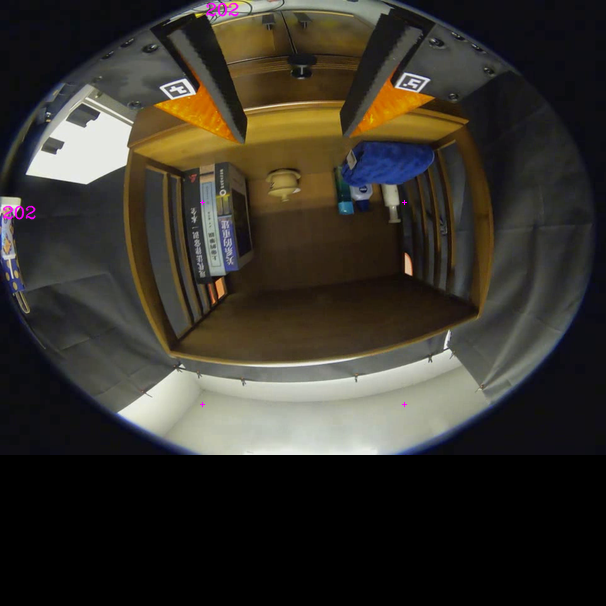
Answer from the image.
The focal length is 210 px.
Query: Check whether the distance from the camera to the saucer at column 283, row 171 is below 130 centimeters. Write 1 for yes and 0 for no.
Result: 1
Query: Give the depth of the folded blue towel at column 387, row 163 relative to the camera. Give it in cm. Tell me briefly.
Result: Roughly 36.3 centimeters.
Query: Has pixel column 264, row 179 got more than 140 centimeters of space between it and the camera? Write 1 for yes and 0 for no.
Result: 0
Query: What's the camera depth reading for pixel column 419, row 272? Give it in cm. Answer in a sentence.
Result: Pixel column 419, row 272 sits about 54.3 centimeters away.
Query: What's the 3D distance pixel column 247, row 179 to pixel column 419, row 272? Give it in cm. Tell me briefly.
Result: Around 60.5 centimeters, point to point.
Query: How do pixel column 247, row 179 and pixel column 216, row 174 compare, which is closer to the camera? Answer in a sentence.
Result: That's pixel column 216, row 174.
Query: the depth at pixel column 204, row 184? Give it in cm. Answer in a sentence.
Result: That's 38.7 centimeters.
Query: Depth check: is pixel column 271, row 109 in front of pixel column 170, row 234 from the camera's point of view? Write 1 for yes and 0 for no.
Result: 1
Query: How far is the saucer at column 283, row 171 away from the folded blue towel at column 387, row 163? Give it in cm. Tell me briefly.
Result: Around 26.1 centimeters.
